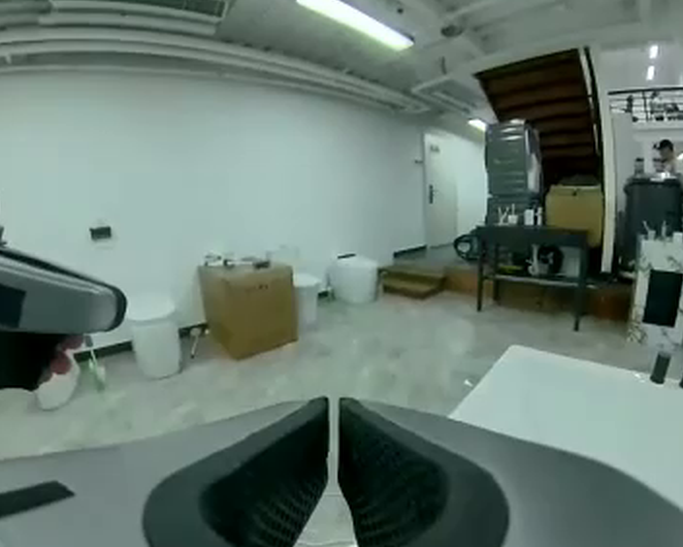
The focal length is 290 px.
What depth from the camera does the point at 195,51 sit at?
194.9 cm

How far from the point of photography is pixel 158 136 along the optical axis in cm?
215.4

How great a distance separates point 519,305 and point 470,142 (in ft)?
14.375

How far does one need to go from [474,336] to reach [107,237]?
317.0 centimetres

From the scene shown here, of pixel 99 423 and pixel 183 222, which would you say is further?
pixel 183 222

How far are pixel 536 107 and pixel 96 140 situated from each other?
191.61 inches

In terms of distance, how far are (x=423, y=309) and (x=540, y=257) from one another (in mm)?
1331

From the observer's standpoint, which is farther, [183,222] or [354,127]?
[354,127]

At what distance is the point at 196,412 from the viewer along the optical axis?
1.527 metres

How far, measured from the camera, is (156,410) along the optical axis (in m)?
1.502

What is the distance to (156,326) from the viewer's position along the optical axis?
176.2cm

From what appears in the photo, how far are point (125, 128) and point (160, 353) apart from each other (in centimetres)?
187.2

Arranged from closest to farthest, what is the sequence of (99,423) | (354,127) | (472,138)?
(99,423) < (354,127) < (472,138)

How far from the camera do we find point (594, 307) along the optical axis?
235.3cm

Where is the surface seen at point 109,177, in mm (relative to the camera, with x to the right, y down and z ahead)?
(-1911, -773, 1956)

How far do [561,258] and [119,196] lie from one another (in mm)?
4344

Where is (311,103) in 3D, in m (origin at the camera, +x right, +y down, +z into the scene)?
(-0.352, -2.007, 3.139)

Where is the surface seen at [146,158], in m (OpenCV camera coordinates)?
(-1.679, -0.980, 2.127)

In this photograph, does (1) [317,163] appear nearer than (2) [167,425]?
No

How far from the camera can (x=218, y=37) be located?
2.250 metres

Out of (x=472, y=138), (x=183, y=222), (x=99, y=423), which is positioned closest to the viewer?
(x=99, y=423)

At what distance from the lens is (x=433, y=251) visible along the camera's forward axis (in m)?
4.993

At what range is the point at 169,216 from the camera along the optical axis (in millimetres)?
2345
